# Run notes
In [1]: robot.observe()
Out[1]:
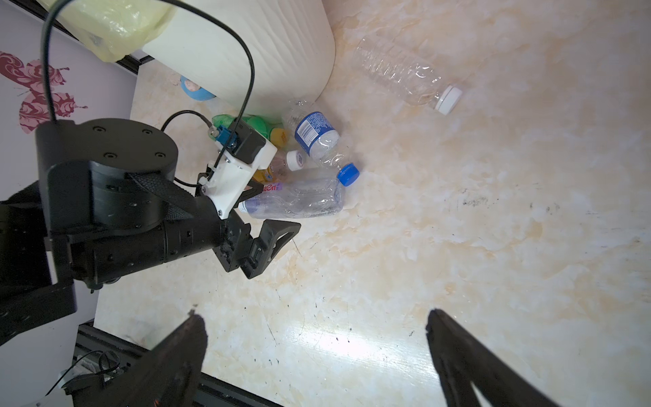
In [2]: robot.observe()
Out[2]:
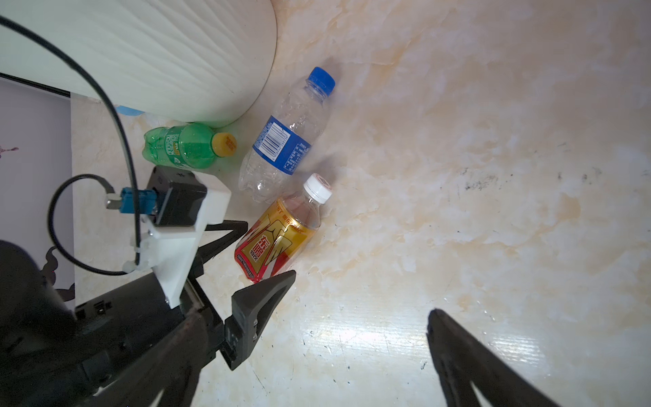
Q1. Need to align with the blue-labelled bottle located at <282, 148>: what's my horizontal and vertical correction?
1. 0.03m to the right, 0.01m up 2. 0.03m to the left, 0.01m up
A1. 2. 0.03m to the left, 0.01m up

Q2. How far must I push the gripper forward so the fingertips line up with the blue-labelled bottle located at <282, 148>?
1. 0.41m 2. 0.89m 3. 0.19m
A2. 3. 0.19m

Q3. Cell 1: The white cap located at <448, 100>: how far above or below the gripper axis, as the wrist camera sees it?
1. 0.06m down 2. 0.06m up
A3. 2. 0.06m up

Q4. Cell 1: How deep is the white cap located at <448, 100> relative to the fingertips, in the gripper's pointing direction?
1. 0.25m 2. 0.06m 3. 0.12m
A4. 1. 0.25m

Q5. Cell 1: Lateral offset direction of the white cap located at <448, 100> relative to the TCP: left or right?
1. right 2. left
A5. 1. right

